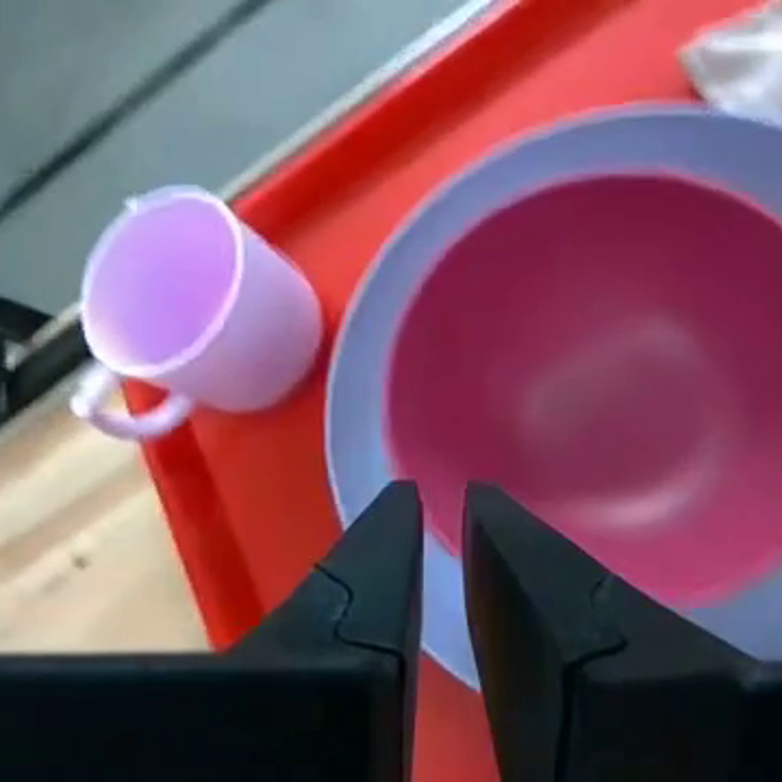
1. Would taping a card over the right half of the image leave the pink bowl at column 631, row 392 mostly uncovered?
no
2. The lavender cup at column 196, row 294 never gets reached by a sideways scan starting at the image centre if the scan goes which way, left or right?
right
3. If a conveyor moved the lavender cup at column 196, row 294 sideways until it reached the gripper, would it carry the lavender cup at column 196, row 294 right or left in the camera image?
right
